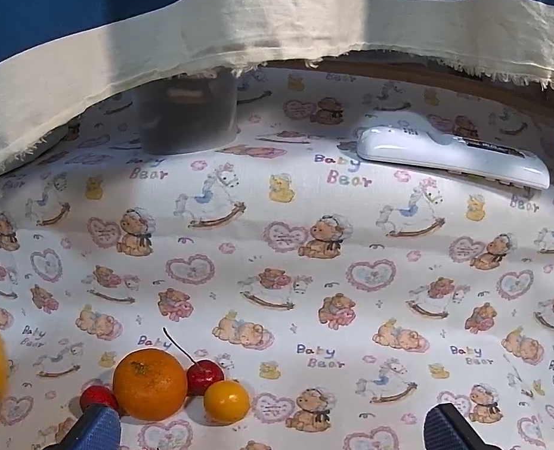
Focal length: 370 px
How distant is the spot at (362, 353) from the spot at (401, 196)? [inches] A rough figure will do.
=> 5 inches
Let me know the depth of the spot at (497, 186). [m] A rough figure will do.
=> Close to 0.22 meters.
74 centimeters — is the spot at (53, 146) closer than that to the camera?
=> yes
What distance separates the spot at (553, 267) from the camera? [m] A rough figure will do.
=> Somewhere near 0.25 meters.
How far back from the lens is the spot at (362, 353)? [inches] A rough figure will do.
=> 11 inches from the camera.
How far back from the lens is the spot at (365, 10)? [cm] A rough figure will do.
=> Maybe 22 centimeters.
